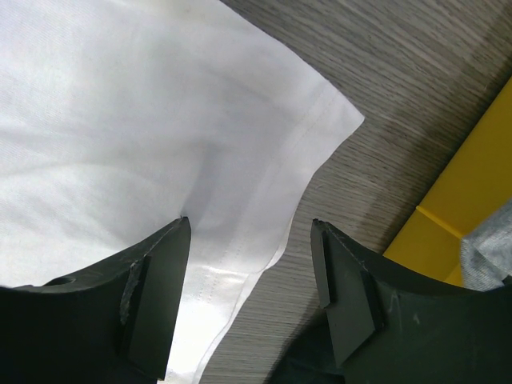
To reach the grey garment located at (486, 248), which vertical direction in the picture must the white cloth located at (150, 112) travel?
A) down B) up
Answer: A) down
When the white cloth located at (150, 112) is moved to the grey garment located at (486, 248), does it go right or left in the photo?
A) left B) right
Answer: B) right
